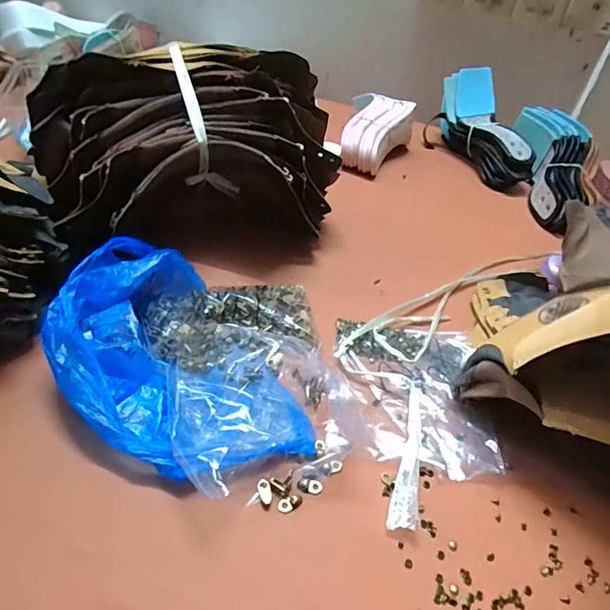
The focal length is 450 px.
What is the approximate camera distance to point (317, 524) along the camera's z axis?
1.052 feet

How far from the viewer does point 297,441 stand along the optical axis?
35.6cm

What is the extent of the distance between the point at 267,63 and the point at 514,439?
45.7 cm

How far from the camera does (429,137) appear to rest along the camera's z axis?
824 mm

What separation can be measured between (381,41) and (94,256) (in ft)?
2.750

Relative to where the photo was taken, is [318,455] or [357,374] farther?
[357,374]

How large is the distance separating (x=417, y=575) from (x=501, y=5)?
89.0 centimetres

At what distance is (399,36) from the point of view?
3.125 ft

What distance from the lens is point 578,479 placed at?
1.189ft

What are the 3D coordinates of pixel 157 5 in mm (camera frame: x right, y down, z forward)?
(-334, -678, 1020)

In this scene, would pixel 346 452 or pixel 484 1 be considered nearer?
pixel 346 452

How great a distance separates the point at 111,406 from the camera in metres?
0.334

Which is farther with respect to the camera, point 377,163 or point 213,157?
point 377,163

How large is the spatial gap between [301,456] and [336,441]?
3.2 centimetres

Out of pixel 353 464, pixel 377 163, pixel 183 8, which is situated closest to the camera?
pixel 353 464

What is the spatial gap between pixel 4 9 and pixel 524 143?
955 millimetres

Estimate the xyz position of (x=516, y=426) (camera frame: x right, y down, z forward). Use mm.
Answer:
(182, 104, 387)

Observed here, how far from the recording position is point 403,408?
0.393 metres

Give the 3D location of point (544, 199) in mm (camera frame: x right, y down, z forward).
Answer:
(353, -156, 663)

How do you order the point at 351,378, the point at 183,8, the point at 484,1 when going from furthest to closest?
the point at 183,8 → the point at 484,1 → the point at 351,378

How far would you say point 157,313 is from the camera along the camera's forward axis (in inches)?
17.30

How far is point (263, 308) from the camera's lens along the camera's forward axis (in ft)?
1.427

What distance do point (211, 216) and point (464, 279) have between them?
0.319 metres
